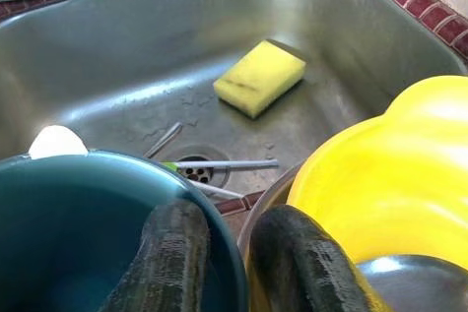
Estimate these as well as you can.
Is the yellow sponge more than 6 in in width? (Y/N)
N

